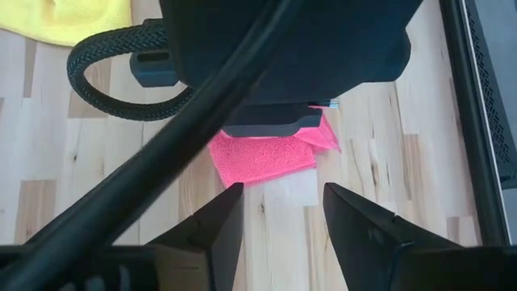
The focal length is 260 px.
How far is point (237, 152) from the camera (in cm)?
33.1
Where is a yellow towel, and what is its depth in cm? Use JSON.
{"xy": [54, 21], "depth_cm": 32.7}
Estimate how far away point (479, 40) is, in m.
0.751
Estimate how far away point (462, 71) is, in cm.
38.2
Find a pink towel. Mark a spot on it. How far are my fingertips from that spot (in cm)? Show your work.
Where the fingertips would meet: at (285, 192), depth ≈ 10.9 cm
Pink towel: at (254, 160), depth ≈ 33.2 cm
Ahead = object depth - fingertip depth = 33.2 - 10.9 = 22.3 cm
Right of the fingertips ≈ -1.7 cm
Down from the fingertips ≈ -0.2 cm
Straight-line distance = √(ahead² + right² + down²) = √(22.3² + (-1.7)² + (-0.2)²) = 22.4 cm
